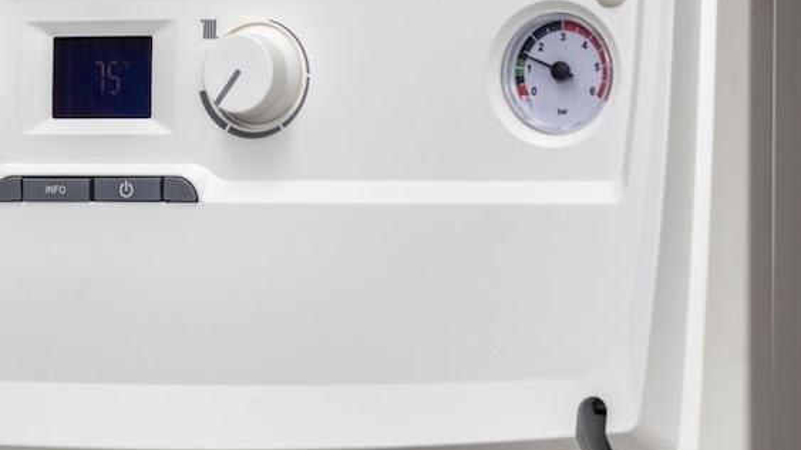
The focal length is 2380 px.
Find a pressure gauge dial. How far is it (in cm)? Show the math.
Pixel: (558, 73)
Edge pixels: (555, 133), (559, 13)
Apparent size = √((559 - 555)² + (133 - 13)²) = 120 px
Physical size ≈ 4.2 cm
Distance from the camera = focal length · physical size / apparent size = 2380 · 4.2 / 120 = 83.3 cm
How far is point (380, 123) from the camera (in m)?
0.85
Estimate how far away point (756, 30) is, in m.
0.81
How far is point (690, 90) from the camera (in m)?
0.81
